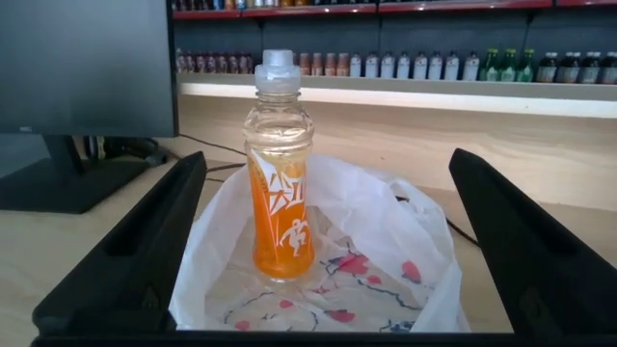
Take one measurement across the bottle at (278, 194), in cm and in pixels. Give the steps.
Physical size ≈ 22.6 cm
Edges: (277, 50), (279, 281)
Size in the image = sqrt((279 - 277)^2 + (281 - 50)^2) = 231 px
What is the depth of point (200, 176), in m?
0.115
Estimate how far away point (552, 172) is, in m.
0.475
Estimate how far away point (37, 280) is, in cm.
36.4
